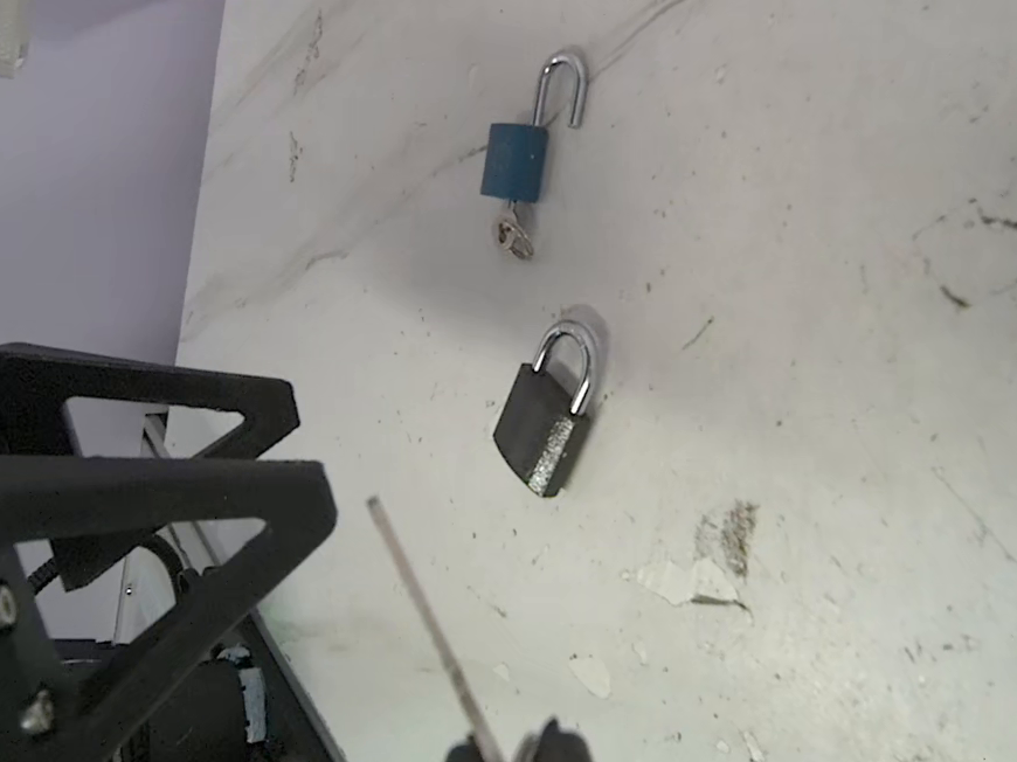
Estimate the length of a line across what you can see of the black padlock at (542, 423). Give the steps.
Actual size ≈ 5.1 cm
Edge pixels: (520, 479), (583, 325)
Size in the image = √((583 - 520)² + (479 - 325)²) = 166 px
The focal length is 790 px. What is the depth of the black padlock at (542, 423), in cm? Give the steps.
Depth = focal length × actual size / size in the image = 790 × 5.1 / 166 = 24.3 cm
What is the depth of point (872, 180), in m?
0.181
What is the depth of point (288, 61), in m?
0.466
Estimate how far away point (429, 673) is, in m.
0.311
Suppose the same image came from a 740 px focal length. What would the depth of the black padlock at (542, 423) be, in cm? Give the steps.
Depth = focal length × actual size / size in the image = 740 × 5.1 / 166 = 22.7 cm
